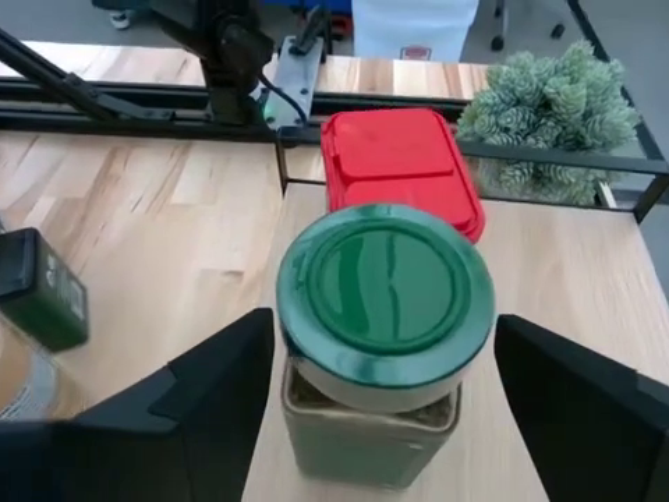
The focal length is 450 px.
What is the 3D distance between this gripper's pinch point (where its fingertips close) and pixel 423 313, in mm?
22

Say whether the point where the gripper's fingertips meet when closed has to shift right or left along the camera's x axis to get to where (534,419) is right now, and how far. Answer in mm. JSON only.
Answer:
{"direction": "right", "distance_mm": 27}

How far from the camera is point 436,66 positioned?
23.38 inches

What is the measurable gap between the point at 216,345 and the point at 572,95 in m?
0.351

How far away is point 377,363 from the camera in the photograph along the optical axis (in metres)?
0.084

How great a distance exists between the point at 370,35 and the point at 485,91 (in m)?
1.214

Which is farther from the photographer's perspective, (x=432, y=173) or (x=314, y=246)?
(x=432, y=173)

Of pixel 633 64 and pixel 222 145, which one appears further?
pixel 633 64

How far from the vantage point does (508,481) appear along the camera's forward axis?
6.57 inches

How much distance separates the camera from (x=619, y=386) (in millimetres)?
69

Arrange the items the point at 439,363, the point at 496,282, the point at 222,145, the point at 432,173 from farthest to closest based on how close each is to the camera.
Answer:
the point at 222,145, the point at 496,282, the point at 432,173, the point at 439,363

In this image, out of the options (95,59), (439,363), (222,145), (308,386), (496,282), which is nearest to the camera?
(439,363)

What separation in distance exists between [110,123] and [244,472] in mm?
508

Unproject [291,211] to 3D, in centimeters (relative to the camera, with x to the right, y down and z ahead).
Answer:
(-2.3, -2.2, 24.9)

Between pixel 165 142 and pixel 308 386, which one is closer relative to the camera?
pixel 308 386

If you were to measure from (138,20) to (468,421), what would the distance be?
9.383ft

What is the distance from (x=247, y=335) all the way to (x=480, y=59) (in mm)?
2495

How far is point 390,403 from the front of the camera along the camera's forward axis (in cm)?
8.8

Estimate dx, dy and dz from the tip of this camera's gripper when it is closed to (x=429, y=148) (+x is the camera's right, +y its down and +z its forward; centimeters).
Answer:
(2.1, -5.5, 4.9)

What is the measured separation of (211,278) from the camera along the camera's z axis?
39.9cm

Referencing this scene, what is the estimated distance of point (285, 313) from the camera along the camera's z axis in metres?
0.090

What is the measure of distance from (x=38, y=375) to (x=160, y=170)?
0.877 feet

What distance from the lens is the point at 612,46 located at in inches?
91.80

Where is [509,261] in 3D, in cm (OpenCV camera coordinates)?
(9.0, 0.5, 22.9)

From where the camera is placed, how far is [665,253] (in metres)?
1.502

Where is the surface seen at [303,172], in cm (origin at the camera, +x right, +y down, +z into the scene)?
(-3.3, -8.3, 48.0)

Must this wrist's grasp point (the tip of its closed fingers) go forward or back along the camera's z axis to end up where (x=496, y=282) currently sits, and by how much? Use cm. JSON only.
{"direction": "forward", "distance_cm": 11.3}
